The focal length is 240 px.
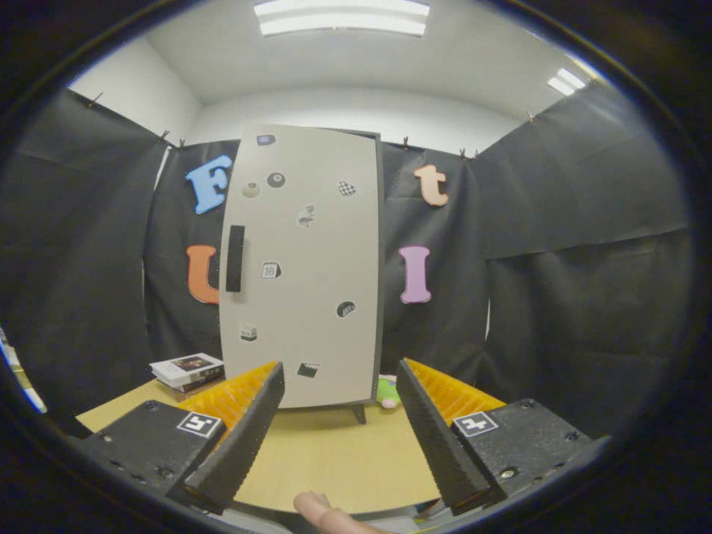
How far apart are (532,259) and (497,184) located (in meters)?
0.500

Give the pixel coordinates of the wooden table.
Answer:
(328, 460)

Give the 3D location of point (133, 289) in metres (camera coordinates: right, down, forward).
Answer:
(-1.010, 0.105, 0.755)

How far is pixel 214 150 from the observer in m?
1.016

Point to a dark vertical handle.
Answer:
(234,258)

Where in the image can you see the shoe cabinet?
(302, 267)

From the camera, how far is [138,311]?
769 millimetres

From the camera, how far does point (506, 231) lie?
3.426ft

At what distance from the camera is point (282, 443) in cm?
40.7

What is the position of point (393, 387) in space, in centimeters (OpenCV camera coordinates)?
(12.7, 43.5, 67.8)

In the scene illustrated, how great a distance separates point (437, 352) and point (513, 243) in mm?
729

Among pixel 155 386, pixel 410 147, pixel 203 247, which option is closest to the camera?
pixel 155 386

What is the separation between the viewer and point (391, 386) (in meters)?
0.683

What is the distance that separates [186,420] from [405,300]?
1118 millimetres

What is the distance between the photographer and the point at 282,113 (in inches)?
52.45

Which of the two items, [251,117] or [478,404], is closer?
[478,404]

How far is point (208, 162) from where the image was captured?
1001 millimetres

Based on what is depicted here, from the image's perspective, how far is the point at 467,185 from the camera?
126.0 cm

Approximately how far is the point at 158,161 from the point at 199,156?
9.97 inches

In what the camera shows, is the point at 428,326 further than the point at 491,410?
Yes
